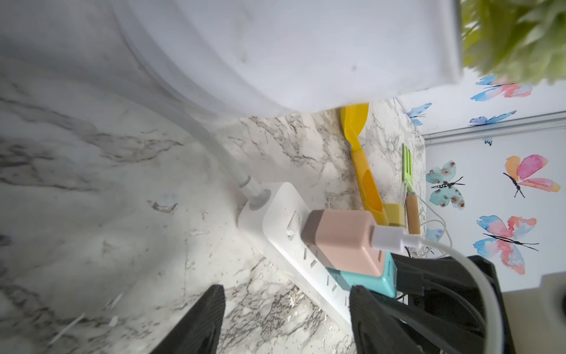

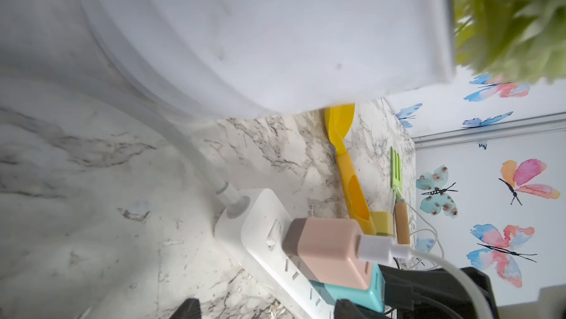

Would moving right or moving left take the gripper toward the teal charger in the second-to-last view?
right
